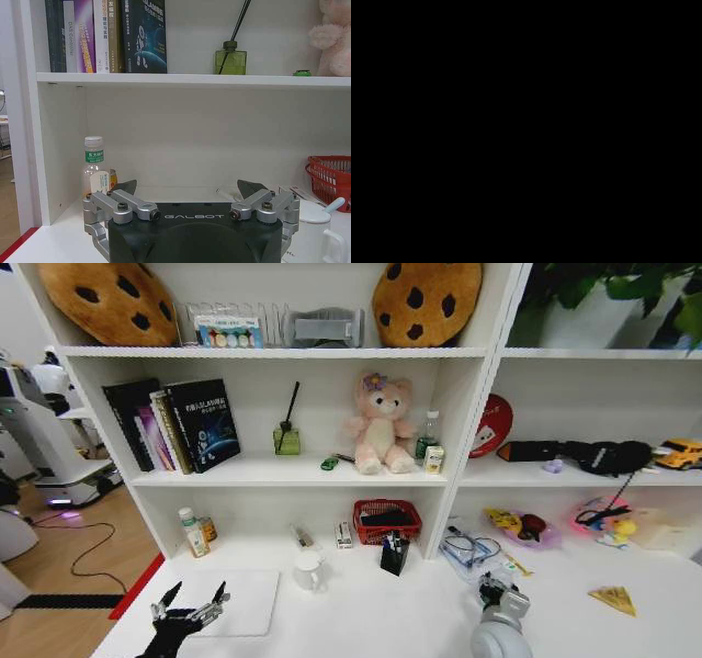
Kindly provide the distance between pixel column 309, row 128 and the drink bottle seen at column 94, row 167.
A: 643 mm
B: 325 mm
C: 164 mm
D: 1273 mm
A
Kindly provide the distance between pixel column 63, row 46 and pixel column 332, row 83.
A: 338 mm
B: 584 mm
C: 1010 mm
B
Kindly provide the distance between pixel column 222, row 21 and pixel column 21, row 97.
A: 1316 mm
B: 929 mm
C: 656 mm
D: 1864 mm
C
Kindly provide the distance between pixel column 28, row 51 and pixel column 60, row 246.
A: 388 mm
B: 580 mm
C: 260 mm
A
